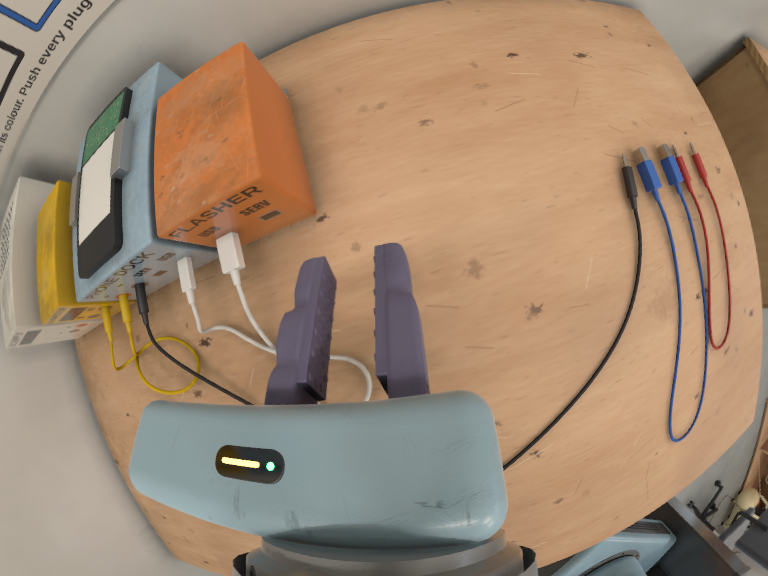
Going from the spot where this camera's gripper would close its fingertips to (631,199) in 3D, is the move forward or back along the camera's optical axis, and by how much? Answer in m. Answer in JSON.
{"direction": "forward", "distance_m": 0.051}

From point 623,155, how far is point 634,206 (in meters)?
0.046

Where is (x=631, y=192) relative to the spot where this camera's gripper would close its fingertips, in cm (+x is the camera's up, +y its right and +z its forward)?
(6.6, 20.3, 4.9)

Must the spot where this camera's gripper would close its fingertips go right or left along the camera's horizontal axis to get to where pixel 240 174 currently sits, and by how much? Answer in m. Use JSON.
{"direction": "left", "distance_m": 0.070}

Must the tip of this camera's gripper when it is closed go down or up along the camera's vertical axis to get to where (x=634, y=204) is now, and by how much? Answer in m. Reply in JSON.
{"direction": "up", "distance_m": 0.057}

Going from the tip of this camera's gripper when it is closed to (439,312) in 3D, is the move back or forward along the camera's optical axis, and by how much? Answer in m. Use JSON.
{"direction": "forward", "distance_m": 0.080}

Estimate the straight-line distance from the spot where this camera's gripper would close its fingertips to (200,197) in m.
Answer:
0.104

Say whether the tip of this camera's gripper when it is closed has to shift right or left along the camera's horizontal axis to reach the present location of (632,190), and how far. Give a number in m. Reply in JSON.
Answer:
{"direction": "right", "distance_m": 0.204}

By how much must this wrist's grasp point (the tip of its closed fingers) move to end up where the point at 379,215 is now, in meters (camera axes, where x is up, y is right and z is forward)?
(0.041, 0.000, 0.085)

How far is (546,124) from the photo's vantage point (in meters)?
0.185

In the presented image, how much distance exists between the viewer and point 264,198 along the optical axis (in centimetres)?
15.1

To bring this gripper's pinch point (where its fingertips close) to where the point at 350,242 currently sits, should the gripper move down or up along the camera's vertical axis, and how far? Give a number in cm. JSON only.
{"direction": "up", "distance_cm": 2.1}

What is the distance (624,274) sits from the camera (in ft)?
0.583

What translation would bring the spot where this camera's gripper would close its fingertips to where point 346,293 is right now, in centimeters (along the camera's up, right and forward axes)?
(-1.5, -2.4, 8.9)

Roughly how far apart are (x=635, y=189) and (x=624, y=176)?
0.015 meters

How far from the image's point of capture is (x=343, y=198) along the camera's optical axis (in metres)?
0.207

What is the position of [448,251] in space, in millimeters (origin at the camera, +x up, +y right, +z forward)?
(25, 45, 198)

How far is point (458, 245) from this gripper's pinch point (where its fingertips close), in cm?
9.7

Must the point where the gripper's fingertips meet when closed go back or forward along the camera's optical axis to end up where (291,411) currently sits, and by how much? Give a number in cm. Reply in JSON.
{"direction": "back", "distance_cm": 5.9}
